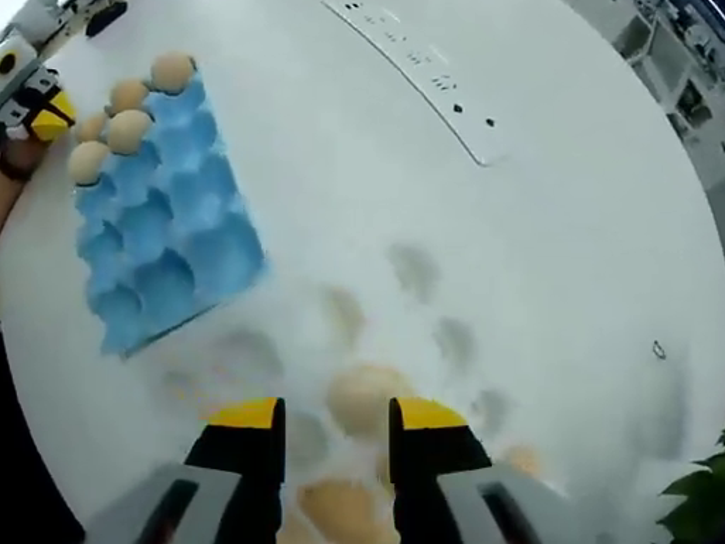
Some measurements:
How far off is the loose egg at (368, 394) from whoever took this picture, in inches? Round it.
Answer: 6in from the camera.
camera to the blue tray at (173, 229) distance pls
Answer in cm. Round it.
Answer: 17cm, roughly.
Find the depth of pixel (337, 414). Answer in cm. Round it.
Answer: Maybe 15cm.
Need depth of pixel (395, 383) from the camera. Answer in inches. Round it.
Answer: Roughly 6in from the viewpoint.
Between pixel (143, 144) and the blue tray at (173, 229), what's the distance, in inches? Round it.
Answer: Looks like 3in.
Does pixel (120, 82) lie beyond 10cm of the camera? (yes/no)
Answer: yes
